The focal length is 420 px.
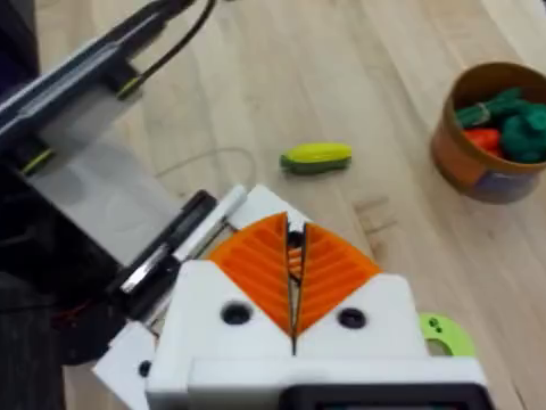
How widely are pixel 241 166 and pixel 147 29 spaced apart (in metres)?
0.317

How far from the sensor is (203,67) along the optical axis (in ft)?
1.991

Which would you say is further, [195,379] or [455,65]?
[455,65]

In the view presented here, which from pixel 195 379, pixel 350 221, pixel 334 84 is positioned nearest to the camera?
pixel 195 379

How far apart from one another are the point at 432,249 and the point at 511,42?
371mm

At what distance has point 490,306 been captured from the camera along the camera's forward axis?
465 mm

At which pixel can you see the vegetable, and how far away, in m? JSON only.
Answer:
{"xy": [315, 158], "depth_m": 0.511}

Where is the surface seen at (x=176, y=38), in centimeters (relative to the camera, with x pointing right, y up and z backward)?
(-14.5, 25.3, -63.1)

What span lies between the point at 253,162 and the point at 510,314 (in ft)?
1.154

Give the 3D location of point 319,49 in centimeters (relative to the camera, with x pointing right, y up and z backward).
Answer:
(6.9, 23.3, -61.8)

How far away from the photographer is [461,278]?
47.8cm

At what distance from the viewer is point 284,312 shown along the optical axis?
147 millimetres

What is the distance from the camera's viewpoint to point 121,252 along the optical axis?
0.895 feet

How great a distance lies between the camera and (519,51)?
0.615 m

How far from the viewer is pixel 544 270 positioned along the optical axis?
0.481 meters

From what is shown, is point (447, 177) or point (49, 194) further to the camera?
point (447, 177)

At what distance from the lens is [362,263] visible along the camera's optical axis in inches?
6.57

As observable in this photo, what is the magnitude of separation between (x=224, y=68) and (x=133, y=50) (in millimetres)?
394
